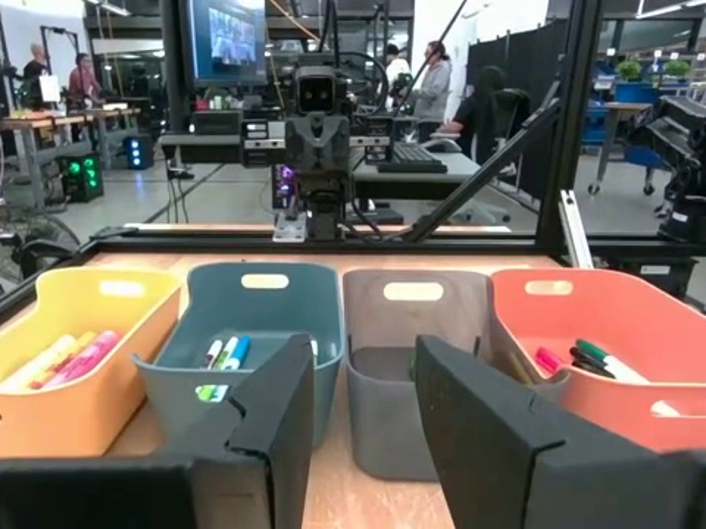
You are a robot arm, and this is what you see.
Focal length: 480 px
[request] Let me know whether the spot at pixel 602,30 is farther from the camera than 40 centimetres. Reply YES or NO.
[reply] YES
[request] Distance of the spot at pixel 109,33 from the lens in cm? Roughly is fine. Say it as you would aloud.
[reply] four hundred three centimetres
[request] Let me know the depth of the spot at pixel 77,80. I need it in cm. Roughly is fine. Say it as you would aloud.
[reply] three hundred seventy-four centimetres
